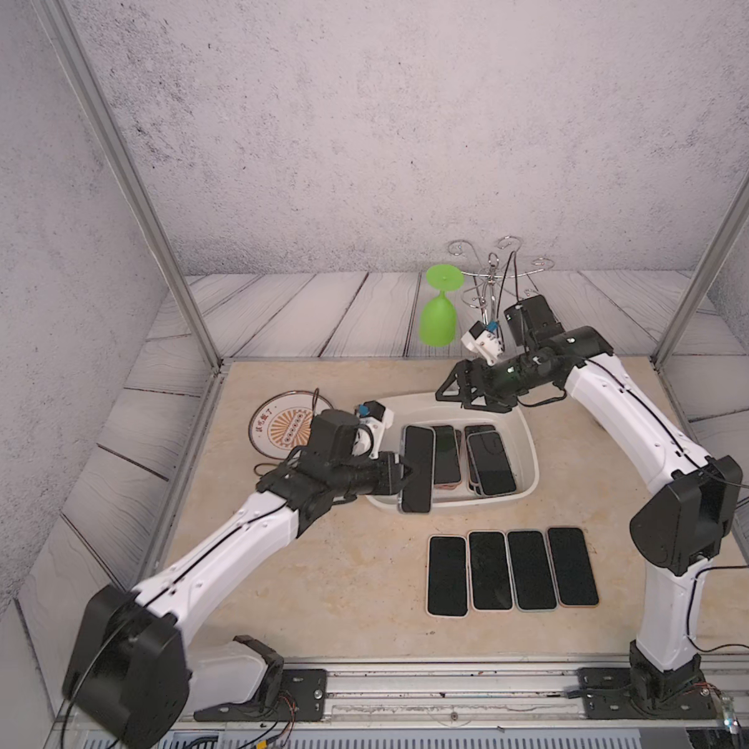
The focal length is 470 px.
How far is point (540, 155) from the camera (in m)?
0.89
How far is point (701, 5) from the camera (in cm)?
72.1
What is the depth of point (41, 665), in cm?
69.6
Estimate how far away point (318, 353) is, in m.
1.27
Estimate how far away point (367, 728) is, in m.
0.72
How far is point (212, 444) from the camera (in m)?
1.08
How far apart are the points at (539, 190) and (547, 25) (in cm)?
26.6
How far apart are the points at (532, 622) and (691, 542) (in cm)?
39.0
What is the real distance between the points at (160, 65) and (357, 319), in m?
0.61
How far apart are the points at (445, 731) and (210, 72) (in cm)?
112.0
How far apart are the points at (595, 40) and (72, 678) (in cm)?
106.8
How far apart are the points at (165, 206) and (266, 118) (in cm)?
28.9
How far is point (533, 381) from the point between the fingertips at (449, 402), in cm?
16.5
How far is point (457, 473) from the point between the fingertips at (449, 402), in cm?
22.4
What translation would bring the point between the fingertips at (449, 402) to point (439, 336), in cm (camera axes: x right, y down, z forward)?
-0.7, -13.6, 18.3
